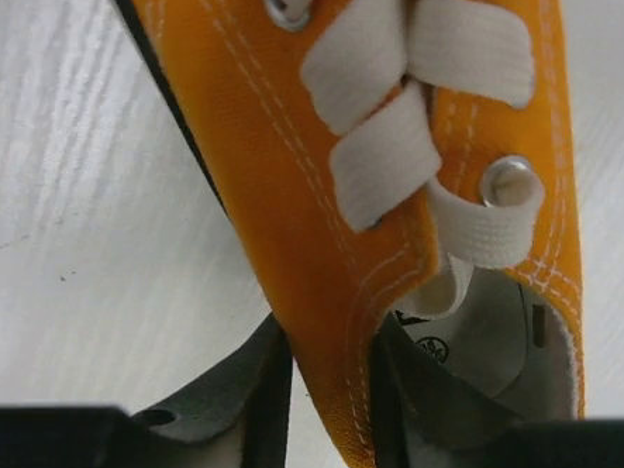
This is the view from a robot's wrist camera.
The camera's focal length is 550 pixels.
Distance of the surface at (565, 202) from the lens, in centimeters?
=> 9.4 centimeters
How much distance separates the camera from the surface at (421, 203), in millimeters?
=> 93 millimeters
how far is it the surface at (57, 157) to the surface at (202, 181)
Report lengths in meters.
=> 0.035 meters
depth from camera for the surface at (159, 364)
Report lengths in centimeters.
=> 16.9 centimeters
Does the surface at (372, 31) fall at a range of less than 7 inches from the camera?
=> Yes
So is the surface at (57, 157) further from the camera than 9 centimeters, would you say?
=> Yes
